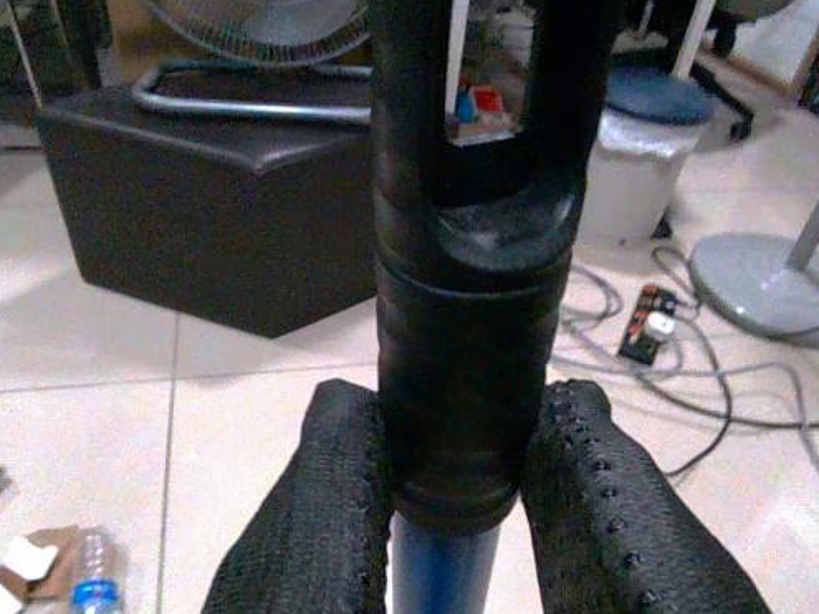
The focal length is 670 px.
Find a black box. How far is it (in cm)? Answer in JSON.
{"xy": [230, 222], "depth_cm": 96.1}
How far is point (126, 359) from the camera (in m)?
1.018
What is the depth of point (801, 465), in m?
0.984
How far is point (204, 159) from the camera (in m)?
0.910
